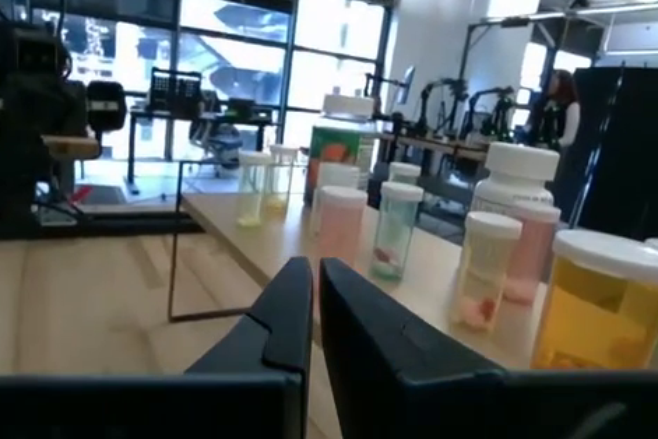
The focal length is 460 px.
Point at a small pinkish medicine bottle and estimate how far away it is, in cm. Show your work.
Location: (537, 214)
Endpoints: (527, 304), (536, 201)
Span in pixels = √((536 − 527)² + (304 − 201)²) = 103 px
Real span ≈ 6.4 cm
Distance = focal length × real span / span in pixels = 460 × 6.4 / 103 = 28.6 cm
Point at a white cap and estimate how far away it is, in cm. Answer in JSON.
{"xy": [611, 255], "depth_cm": 16.6}
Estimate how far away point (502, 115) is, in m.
3.623
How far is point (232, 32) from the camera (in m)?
4.560
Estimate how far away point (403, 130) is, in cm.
394.2
